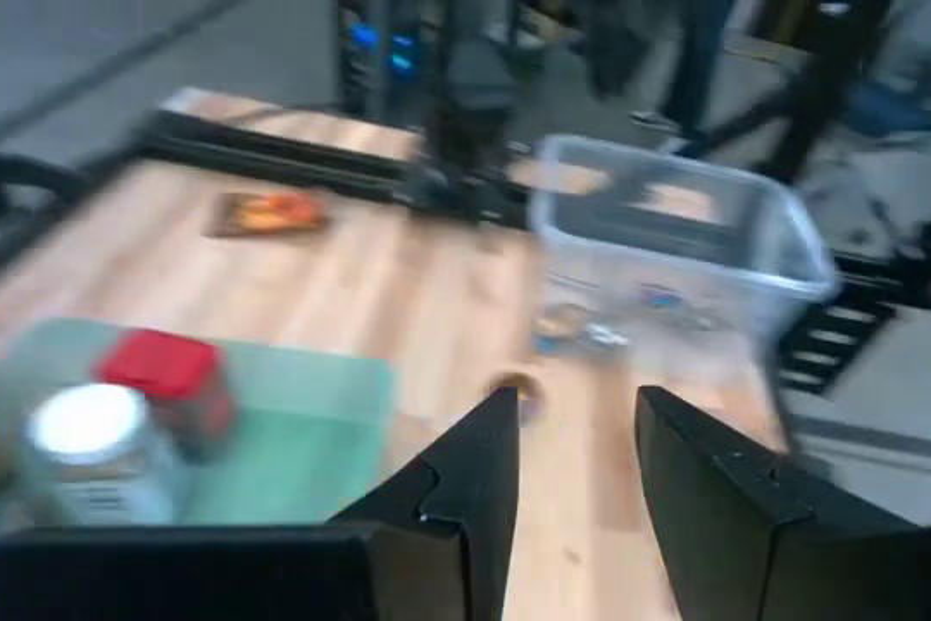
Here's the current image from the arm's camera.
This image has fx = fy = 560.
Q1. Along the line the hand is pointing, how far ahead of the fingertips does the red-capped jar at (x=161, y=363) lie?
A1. approx. 0.230 m

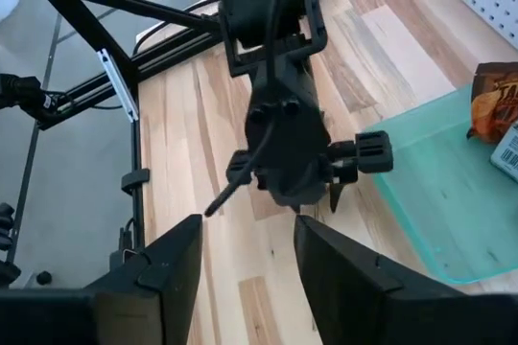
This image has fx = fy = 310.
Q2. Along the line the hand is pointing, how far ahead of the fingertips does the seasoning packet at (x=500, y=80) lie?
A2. approx. 0.211 m

